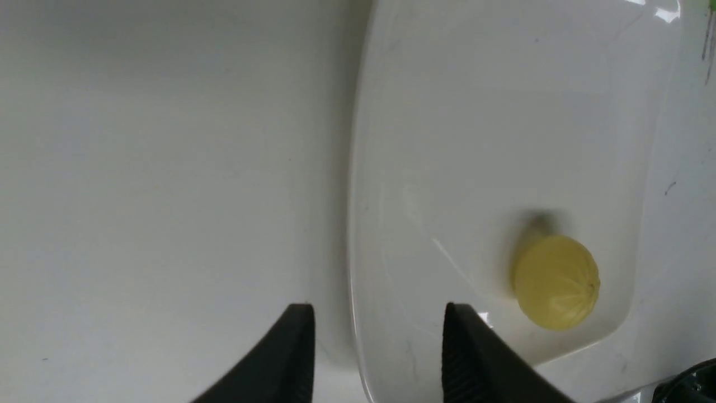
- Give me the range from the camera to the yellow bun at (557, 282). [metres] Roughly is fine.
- 0.28m, roughly.
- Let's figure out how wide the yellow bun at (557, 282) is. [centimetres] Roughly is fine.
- Probably around 5cm.
